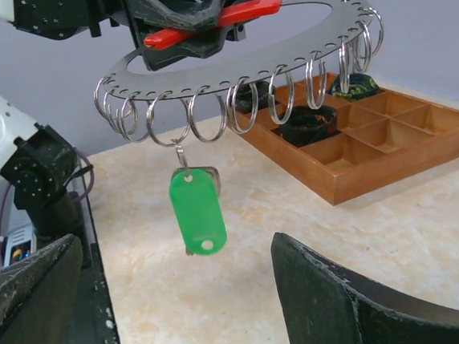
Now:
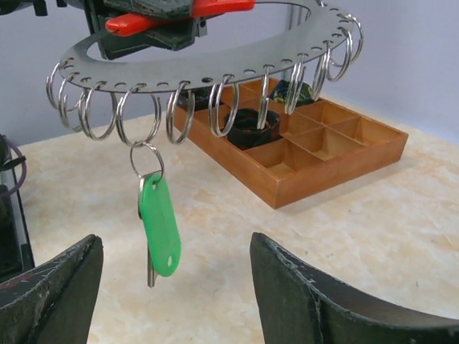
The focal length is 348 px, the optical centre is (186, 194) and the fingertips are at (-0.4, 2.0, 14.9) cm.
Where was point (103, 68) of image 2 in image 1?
[139, 80]
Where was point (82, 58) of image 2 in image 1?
[122, 73]
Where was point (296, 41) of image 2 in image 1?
[312, 39]
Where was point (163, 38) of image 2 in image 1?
[193, 48]
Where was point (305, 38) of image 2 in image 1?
[322, 36]
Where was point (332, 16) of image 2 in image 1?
[352, 10]
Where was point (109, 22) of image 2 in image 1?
[147, 39]
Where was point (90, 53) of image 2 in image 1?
[130, 68]
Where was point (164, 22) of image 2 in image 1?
[194, 33]
